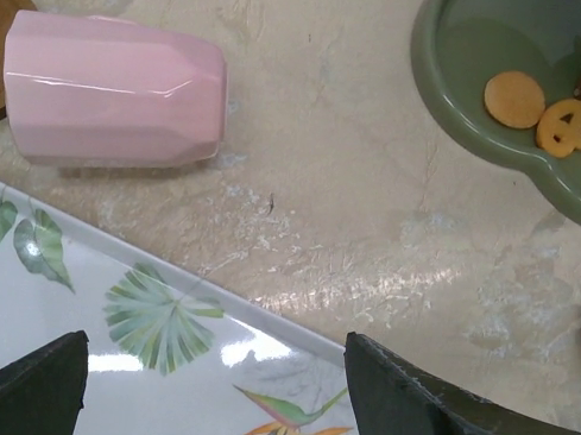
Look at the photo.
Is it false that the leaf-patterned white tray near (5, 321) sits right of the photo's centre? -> Yes
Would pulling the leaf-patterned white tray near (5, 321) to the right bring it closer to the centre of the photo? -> Yes
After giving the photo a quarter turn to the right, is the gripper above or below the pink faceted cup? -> Below
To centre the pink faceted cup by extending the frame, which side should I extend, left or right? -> Left
